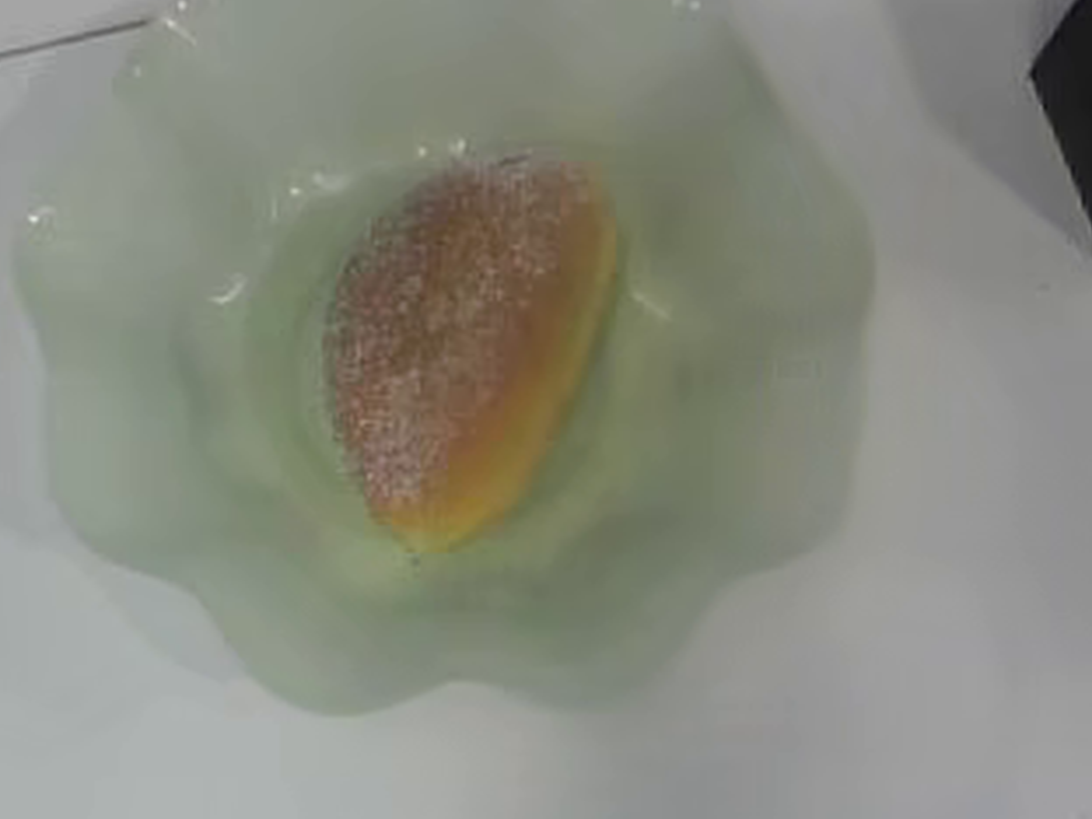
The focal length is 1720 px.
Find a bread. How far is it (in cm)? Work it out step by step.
Position in the image: (477, 292)
Opposite edges: (385, 523), (526, 154)
Apparent span = √((526 - 385)² + (523 - 154)²) = 395 px
Physical span ≈ 10.5 cm
Distance = focal length × physical span / apparent span = 1720 × 10.5 / 395 = 45.7 cm
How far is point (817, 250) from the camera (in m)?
0.456
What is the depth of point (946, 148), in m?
0.519
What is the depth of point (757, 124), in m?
0.460
